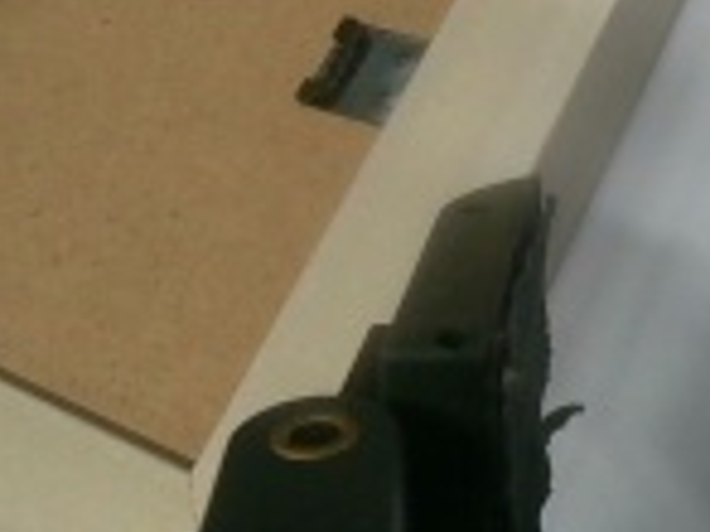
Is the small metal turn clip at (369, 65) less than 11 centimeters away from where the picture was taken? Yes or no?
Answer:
no
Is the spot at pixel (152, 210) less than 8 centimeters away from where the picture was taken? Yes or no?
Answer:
no
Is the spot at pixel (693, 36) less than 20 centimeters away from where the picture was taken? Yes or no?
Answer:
yes
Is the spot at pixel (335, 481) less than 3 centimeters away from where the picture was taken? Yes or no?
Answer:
no
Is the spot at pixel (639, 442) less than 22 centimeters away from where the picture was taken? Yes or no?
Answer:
yes
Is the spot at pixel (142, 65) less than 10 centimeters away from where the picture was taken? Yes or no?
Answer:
no
